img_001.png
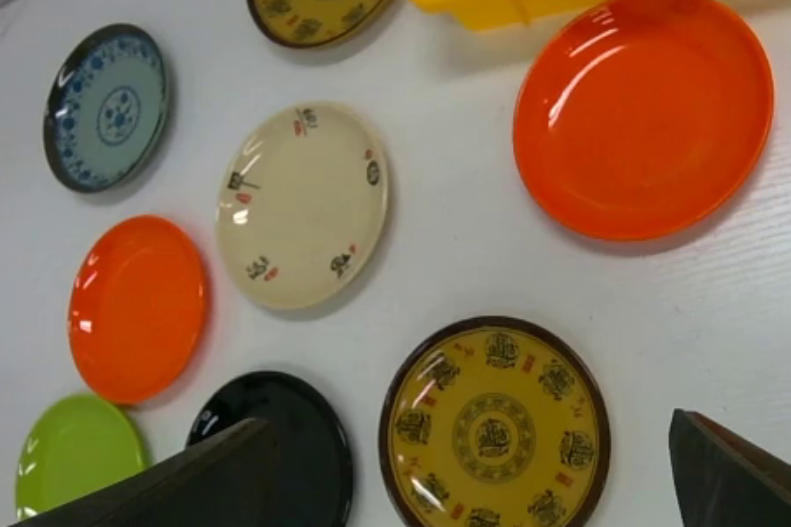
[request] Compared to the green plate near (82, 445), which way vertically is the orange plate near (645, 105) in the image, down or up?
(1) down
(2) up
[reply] 2
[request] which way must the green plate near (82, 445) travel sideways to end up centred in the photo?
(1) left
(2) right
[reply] 2
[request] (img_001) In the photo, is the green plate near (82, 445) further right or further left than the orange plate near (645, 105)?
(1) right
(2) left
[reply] 2
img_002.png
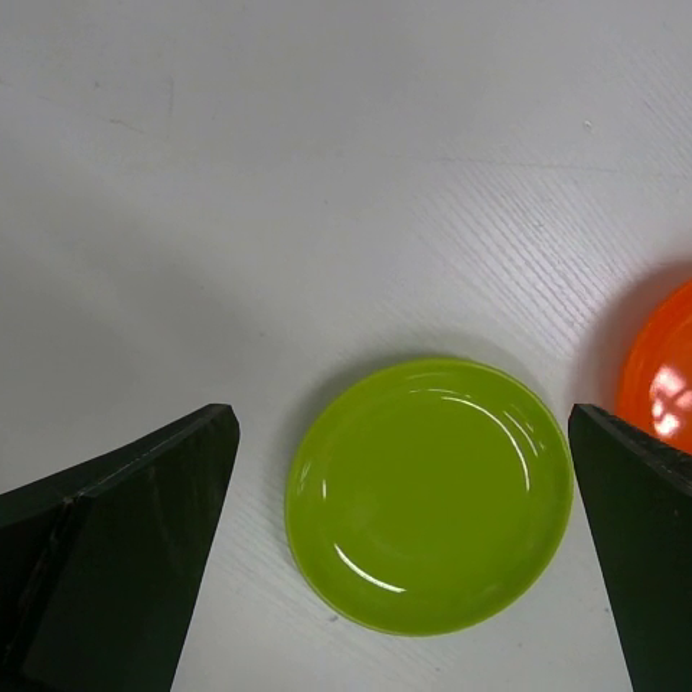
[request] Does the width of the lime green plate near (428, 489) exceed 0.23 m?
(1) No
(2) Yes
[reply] 1
